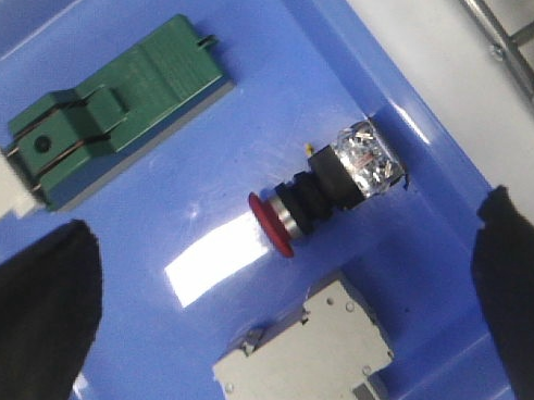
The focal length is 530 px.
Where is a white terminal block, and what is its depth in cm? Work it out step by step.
Pixel: (306, 358)
Edge pixels: (236, 345), (388, 345)
Size in pixels = 388 - 236 = 152 px
True size ~ 7.2 cm
Distance = focal length * true size / size in pixels = 530 * 7.2 / 152 = 25.1 cm
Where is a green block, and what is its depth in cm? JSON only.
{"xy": [112, 119], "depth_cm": 27.5}
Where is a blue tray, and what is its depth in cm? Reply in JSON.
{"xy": [263, 26], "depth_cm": 30.4}
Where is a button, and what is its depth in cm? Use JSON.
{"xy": [323, 189], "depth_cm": 26.3}
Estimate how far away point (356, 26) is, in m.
0.270
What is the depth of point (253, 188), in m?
0.296
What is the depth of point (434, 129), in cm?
26.1
